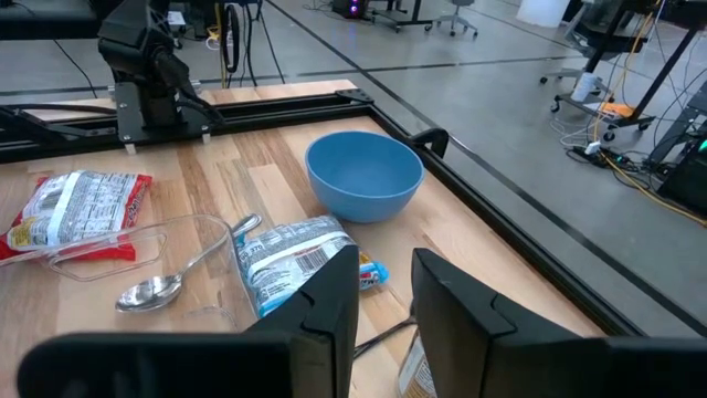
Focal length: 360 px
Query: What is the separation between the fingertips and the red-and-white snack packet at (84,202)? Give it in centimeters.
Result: 40.7 cm
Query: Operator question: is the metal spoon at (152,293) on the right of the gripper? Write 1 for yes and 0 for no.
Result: 0
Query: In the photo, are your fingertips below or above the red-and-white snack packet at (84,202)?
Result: below
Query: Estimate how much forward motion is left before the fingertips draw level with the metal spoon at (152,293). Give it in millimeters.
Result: 187 mm
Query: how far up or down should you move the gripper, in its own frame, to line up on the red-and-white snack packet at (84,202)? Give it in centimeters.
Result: down by 8.1 cm
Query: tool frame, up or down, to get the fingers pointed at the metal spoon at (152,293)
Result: down
